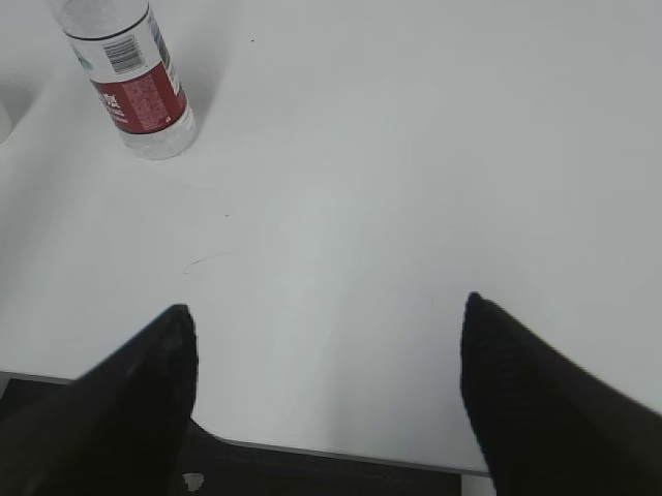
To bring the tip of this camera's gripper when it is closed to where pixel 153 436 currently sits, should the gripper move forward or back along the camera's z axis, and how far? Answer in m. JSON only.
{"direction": "back", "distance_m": 0.027}

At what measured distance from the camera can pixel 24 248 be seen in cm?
40.1

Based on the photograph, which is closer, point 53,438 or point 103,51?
point 53,438

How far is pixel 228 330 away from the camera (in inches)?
14.03

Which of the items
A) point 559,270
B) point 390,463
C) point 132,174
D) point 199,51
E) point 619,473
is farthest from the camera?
point 199,51

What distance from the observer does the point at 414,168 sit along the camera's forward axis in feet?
1.399

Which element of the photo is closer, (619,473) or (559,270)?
(619,473)

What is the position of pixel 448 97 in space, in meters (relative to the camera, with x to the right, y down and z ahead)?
(0.106, -0.122, 0.471)

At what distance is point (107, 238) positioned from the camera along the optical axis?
40.3 centimetres

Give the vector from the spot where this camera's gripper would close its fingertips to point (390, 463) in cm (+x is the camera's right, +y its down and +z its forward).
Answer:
(3.6, 11.6, 18.7)

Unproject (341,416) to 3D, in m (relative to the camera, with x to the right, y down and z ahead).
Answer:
(0.005, 0.118, 0.321)

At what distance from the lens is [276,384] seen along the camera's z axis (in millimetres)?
334

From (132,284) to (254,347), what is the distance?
108mm

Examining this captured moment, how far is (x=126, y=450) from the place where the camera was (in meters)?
0.083

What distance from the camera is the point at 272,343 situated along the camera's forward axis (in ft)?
1.147

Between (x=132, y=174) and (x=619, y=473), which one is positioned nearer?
(x=619, y=473)

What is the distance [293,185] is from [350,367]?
16.1 centimetres

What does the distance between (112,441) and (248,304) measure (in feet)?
0.955

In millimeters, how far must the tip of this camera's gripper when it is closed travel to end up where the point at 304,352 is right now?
232

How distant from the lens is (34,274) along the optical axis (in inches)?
15.29

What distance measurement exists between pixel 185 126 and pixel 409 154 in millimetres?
194

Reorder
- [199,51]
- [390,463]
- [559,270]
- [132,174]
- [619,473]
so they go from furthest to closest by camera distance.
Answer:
1. [199,51]
2. [132,174]
3. [559,270]
4. [390,463]
5. [619,473]

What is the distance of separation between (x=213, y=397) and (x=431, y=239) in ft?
0.632

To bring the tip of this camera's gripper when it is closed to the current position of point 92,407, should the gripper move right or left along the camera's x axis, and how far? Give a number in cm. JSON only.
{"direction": "left", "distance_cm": 3.5}

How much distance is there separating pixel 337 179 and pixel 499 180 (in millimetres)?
132

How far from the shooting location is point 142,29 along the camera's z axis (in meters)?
0.360

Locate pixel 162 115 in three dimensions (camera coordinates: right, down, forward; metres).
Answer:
(-0.138, -0.093, 0.413)
